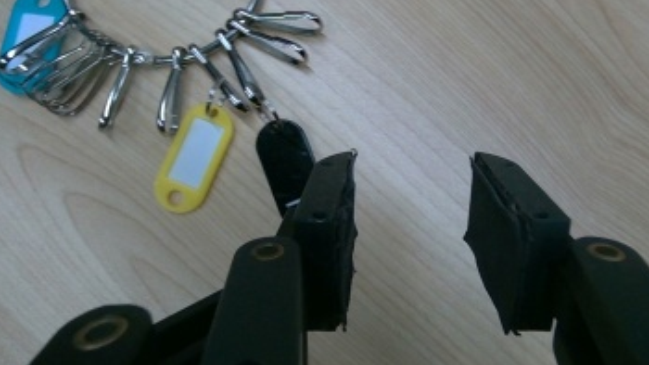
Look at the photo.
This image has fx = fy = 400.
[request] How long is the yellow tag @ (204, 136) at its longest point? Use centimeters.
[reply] roughly 4.7 centimetres
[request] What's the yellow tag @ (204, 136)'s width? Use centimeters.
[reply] roughly 2.1 centimetres
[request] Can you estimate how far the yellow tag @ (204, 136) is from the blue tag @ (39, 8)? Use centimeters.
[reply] roughly 9.1 centimetres
